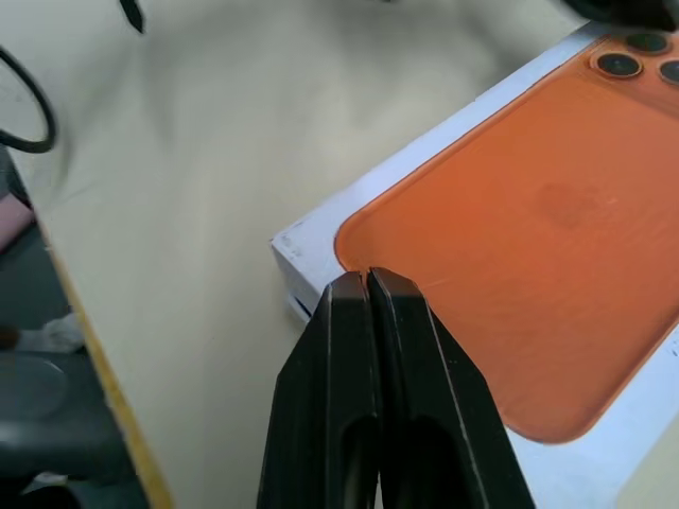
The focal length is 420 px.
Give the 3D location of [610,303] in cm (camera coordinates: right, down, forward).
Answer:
(6.9, 1.2, 10.4)

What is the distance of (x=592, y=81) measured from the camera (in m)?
0.148

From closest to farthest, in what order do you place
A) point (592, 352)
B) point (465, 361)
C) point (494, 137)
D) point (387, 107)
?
1. point (465, 361)
2. point (592, 352)
3. point (494, 137)
4. point (387, 107)

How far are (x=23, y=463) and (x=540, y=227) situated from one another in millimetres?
367

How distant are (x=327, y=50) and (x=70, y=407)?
316 mm

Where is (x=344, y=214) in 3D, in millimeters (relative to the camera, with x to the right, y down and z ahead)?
(3, -11, 120)

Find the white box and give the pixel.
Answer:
[300,306]

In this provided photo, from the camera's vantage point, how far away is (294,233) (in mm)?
117

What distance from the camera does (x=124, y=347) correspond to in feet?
0.517

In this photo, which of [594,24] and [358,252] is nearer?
[358,252]

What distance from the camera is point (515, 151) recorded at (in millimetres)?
130

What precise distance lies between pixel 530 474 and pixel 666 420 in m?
0.033

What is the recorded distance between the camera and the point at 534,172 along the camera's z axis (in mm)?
126

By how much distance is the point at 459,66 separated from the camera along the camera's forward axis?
0.663 feet

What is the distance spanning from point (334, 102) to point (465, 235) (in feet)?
0.403

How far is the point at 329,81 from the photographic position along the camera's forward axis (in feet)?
0.711

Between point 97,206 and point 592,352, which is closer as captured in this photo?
point 592,352

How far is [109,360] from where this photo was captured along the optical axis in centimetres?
15.5
